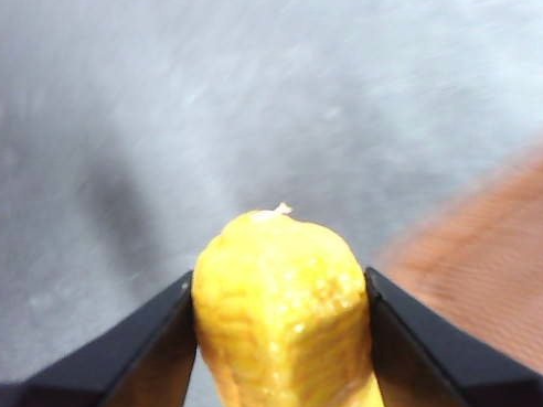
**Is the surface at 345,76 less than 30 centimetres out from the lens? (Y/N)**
N.

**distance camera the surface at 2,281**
Maybe 36.2 centimetres.

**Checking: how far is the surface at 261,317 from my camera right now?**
10.1 centimetres from the camera.

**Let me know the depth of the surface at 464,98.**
It's 63.1 centimetres away.

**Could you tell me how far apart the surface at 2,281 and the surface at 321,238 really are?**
Roughly 32.2 centimetres in a straight line.

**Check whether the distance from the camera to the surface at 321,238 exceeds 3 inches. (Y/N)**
Y.

